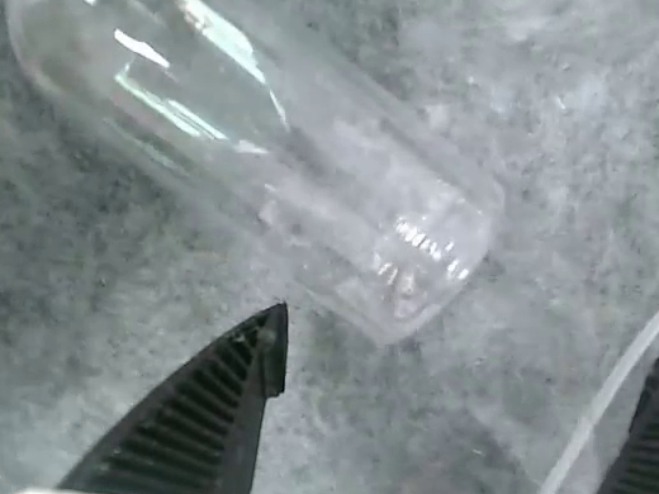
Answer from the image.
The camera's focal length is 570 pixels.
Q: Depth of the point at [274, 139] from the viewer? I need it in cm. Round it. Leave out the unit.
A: 14
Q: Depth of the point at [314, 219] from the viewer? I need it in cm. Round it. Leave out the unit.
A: 14
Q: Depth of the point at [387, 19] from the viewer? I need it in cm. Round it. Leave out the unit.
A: 14
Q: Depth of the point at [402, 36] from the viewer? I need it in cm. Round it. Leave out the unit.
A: 14
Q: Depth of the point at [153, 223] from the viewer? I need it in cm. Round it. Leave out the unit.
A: 14
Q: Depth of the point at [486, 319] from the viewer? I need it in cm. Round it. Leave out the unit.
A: 15
